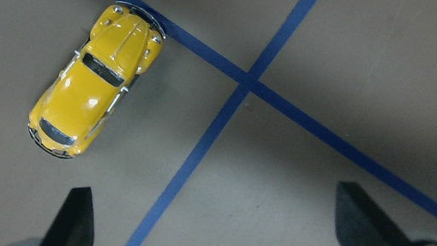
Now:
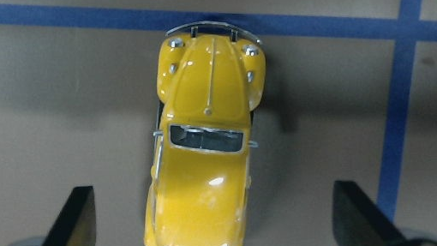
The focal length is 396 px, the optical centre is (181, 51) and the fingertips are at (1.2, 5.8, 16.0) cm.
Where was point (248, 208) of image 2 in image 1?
[103, 128]
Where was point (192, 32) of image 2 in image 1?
[131, 9]
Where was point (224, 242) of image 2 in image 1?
[76, 135]
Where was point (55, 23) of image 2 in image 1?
out of view
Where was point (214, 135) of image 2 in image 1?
[108, 71]
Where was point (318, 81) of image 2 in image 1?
[185, 81]
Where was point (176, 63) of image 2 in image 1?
[111, 21]
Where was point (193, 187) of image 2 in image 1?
[79, 92]
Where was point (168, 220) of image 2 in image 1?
[52, 107]
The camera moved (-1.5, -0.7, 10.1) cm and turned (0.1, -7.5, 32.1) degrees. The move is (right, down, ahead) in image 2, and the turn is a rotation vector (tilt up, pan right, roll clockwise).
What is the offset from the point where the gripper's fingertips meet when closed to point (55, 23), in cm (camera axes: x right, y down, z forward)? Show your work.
In image 1: out of view, so can't triangulate
Depth by eye ≈ 19.6 cm
Right of the camera = (x − centre x) × depth / focal length = (55 − 181) × 19.6 / 396 = -6.2 cm
Down from the camera = (y − centre y) × depth / focal length = (23 − 51) × 19.6 / 396 = -1.4 cm
Offset = (right, down, depth) − fingertips = (-6.2, -1.4, 19.6) − (1.2, 5.8, 16.0) = (-7.4, -7.2, 3.6) cm
Between the fingers? no
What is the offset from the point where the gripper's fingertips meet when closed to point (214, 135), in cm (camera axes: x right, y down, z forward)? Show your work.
In image 1: (108, 71)
Lens distortion: small
Corrected for the turn = (108, 71) rotated by (-0.1, 7.5, -32.1) degrees = (180, 93)
Shift in y = 93 − 135 = -42 px
Pixels from centre = 93 − 51 = 42 px
Depth = (focal length × move down − pixels from centre × move ahead) / shift = (396 × (-0.7) − 42 × 10.1) / (-42) = (-277.2 − 424.2) / (-42) = -701.4 / (-42) = 16.7 cm
Right of the camera = (x − centre x) × depth / focal length = (214 − 181) × 16.7 / 396 = 1.4 cm
Down from the camera = (y − centre y) × depth / focal length = (135 − 51) × 16.7 / 396 = 3.5 cm
Offset = (right, down, depth) − fingertips = (1.4, 3.5, 16.7) − (1.2, 5.8, 16.0) = (0.2, -2.3, 0.7) cm
Between the fingers? no
